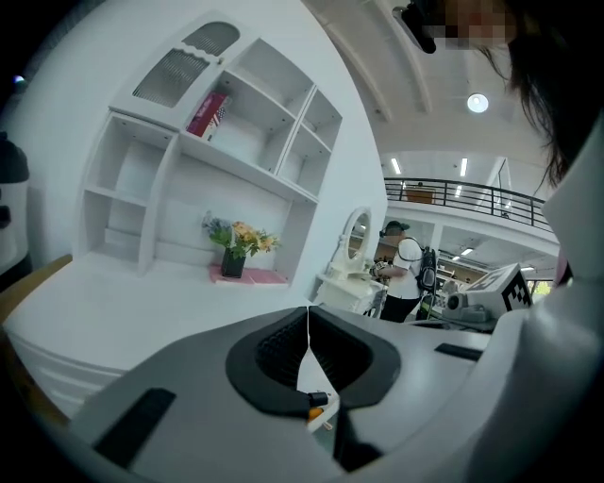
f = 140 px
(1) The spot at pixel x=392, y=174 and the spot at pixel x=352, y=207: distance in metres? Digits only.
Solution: 5.21
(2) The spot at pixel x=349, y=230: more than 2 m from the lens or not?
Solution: no
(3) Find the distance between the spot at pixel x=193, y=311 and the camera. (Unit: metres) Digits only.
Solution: 0.32
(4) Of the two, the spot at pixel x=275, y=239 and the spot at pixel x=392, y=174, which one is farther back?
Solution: spot at pixel x=392, y=174
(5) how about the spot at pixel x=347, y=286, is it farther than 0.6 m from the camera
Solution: yes
